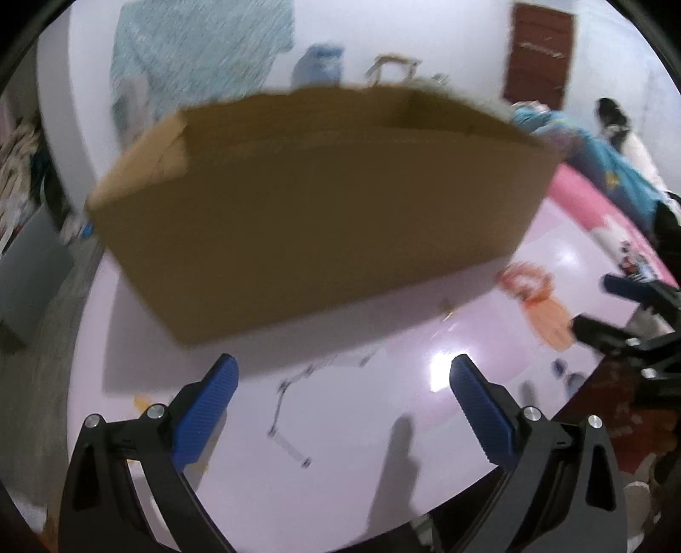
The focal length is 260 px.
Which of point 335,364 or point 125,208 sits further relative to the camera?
point 335,364

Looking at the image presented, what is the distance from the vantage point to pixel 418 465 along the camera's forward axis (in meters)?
0.11

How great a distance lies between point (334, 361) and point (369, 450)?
56 millimetres

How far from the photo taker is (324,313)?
16.9 centimetres

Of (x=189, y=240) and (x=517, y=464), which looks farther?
(x=189, y=240)

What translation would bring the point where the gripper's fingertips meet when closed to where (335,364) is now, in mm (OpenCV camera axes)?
(-3, 10, 17)

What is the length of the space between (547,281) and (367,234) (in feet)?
0.62

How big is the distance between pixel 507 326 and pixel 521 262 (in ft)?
0.28

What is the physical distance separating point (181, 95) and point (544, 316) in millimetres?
2102

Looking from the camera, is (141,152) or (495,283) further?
(495,283)

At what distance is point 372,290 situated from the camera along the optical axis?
17.0cm

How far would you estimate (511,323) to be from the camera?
0.17 meters

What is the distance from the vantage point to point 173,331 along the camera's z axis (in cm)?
13.0

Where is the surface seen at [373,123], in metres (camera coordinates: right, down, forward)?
(0.041, -0.205, 0.279)

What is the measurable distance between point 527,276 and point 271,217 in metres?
0.22

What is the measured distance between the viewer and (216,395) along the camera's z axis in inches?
3.42

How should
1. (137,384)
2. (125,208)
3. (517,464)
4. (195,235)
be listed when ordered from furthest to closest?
(137,384) → (195,235) → (125,208) → (517,464)

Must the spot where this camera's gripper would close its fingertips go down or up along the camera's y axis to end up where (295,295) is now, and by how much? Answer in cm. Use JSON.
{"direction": "up", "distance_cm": 3.0}

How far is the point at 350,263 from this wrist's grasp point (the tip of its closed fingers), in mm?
49

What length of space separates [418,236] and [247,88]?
196.3cm

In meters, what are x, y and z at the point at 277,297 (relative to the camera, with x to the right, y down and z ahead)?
(-0.034, 0.006, 0.141)

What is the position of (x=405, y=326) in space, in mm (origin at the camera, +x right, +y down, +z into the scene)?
(42, 26, 165)

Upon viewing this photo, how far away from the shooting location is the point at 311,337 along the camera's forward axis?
0.16 m

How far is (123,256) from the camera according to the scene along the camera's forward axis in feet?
0.27

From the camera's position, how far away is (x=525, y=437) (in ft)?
0.17

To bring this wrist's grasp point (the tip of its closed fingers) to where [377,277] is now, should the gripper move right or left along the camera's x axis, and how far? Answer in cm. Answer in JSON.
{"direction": "right", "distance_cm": 2.3}

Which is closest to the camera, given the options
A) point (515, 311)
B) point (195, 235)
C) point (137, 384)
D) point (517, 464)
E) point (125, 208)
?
point (517, 464)
